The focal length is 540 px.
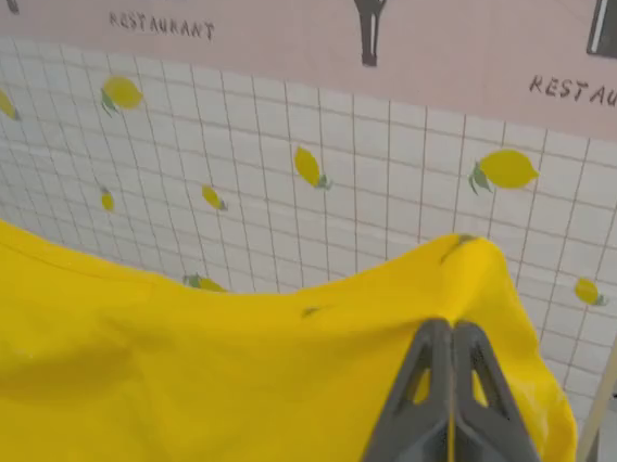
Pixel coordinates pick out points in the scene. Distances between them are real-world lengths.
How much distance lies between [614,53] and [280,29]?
1.311 feet

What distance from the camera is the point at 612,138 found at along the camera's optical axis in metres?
0.551

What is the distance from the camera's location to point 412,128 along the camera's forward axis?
2.221ft

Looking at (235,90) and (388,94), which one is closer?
(388,94)

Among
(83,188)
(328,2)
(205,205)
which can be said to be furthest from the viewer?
(83,188)

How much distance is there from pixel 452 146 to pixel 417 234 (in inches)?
5.21

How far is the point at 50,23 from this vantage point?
0.911m

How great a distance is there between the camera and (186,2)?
0.769 meters

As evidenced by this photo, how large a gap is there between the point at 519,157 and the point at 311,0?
310 mm

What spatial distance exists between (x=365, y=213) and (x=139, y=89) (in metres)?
0.385

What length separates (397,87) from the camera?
665mm

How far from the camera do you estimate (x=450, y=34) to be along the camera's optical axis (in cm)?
60.4

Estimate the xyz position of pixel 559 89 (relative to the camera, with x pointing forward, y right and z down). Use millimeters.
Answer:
(563, 275, -159)

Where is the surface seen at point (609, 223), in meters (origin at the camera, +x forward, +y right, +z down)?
(0.588, 0.358, -0.012)

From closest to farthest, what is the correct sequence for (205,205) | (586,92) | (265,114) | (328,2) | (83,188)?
(586,92)
(328,2)
(265,114)
(205,205)
(83,188)

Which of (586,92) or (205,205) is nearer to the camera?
(586,92)

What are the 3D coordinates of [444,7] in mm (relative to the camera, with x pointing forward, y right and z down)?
(595, 150, -247)

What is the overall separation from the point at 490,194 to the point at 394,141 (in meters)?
0.141

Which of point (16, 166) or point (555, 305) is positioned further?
point (16, 166)

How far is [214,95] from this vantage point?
81.5cm

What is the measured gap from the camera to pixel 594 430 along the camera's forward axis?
710 mm

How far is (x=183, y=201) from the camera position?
3.119 feet

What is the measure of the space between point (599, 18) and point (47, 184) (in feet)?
3.204
